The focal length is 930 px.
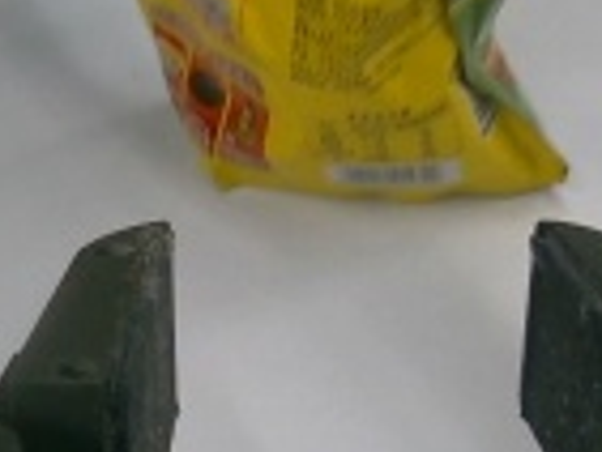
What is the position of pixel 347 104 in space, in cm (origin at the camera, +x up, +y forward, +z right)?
(2.7, 20.7, 1.0)

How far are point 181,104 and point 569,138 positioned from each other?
10.8 cm

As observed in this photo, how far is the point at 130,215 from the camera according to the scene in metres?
0.27

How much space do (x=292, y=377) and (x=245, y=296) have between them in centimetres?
2.9

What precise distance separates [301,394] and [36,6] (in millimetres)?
198

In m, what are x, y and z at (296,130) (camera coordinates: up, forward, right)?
(0.023, 0.223, -0.001)

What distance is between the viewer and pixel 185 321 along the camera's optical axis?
9.58 inches

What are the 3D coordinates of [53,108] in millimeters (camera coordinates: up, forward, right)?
(39, 307, -82)

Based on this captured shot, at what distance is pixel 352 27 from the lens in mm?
190

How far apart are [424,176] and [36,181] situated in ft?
0.41

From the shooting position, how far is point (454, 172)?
0.23 m

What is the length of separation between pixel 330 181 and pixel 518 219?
0.05 m

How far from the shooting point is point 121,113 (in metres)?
0.30

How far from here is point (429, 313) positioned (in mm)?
230

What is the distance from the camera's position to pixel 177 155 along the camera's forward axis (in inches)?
11.15

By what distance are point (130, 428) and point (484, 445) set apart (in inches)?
5.58

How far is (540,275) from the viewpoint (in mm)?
108

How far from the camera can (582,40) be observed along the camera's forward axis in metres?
0.28
